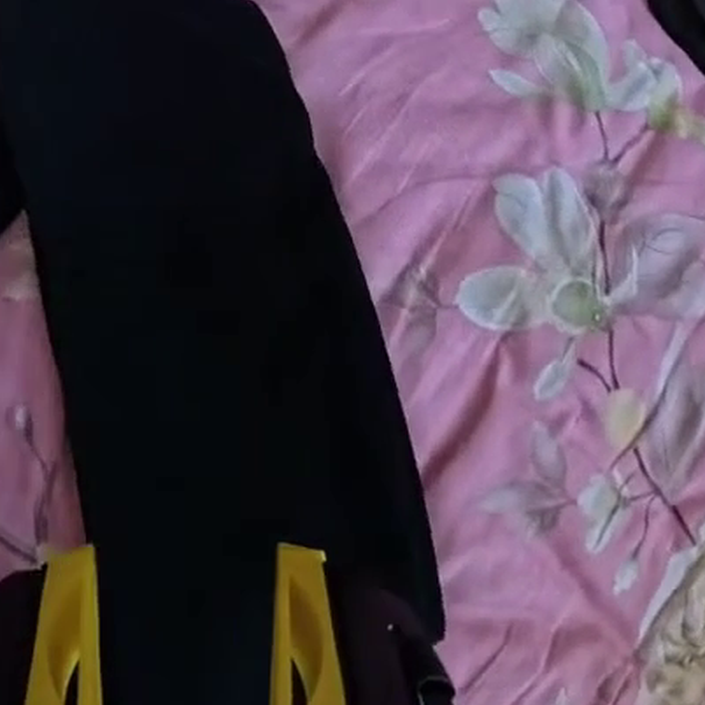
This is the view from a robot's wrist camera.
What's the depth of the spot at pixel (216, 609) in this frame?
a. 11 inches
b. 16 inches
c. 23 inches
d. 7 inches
d
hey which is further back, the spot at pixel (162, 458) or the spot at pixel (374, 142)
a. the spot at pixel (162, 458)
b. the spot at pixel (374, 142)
b
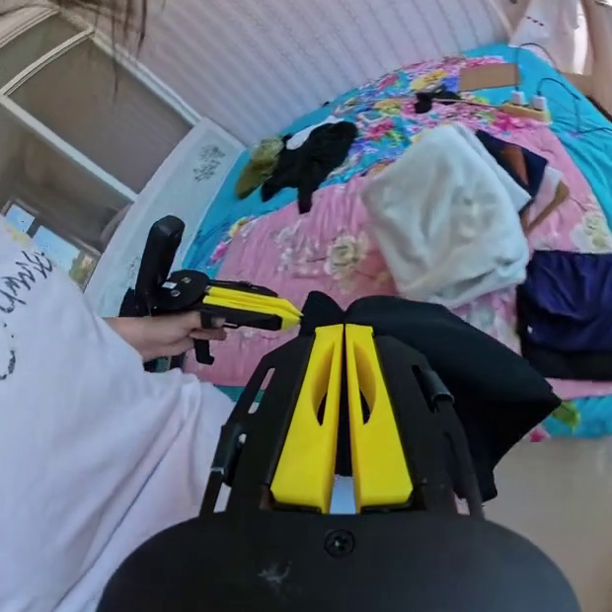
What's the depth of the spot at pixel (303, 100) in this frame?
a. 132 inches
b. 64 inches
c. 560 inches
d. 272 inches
b
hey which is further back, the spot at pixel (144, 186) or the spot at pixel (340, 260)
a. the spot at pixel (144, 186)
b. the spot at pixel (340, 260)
a
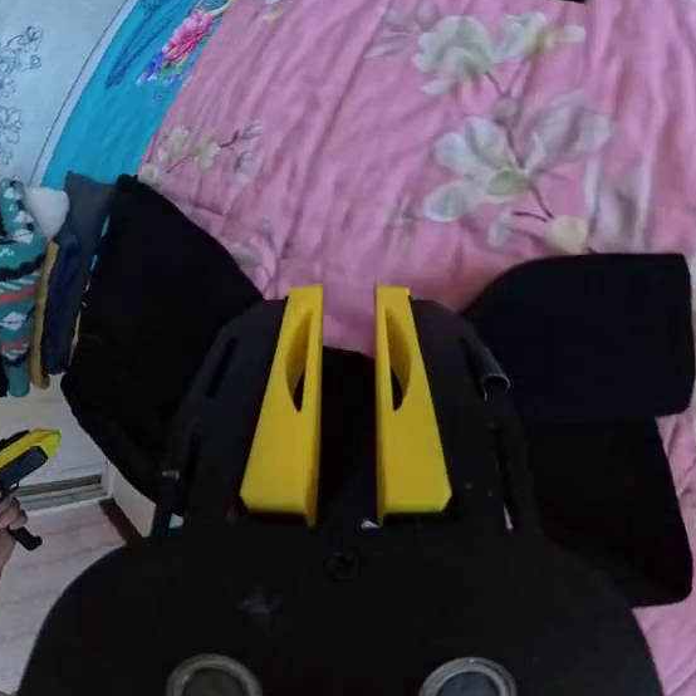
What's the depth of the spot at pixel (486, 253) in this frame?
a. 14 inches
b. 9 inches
b
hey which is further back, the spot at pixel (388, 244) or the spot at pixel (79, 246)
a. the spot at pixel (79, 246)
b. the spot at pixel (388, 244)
a
